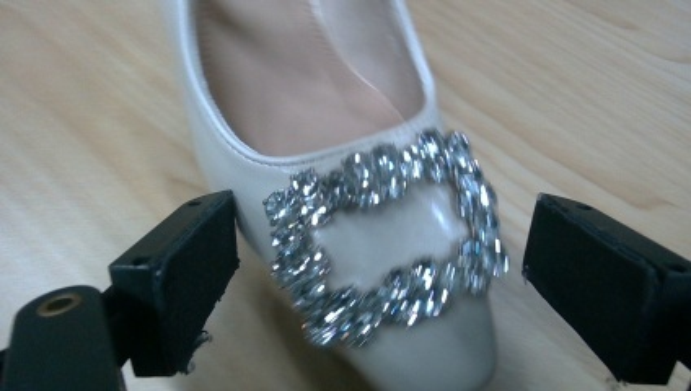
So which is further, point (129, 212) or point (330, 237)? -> point (129, 212)
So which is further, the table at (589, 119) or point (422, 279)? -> table at (589, 119)
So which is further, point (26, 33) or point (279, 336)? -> point (26, 33)
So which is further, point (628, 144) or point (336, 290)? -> point (628, 144)
